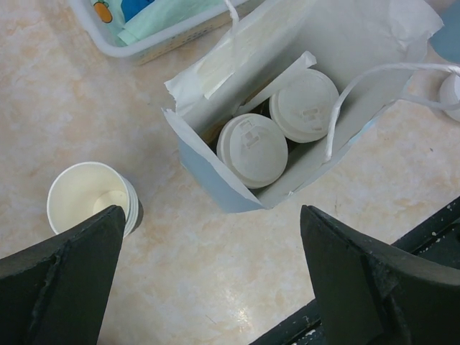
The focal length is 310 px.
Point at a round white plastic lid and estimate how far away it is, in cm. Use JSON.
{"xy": [302, 102], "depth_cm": 37.2}
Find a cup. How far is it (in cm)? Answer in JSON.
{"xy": [88, 188], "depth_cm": 38.6}
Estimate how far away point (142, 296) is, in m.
0.459
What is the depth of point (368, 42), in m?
0.317
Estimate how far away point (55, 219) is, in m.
0.327
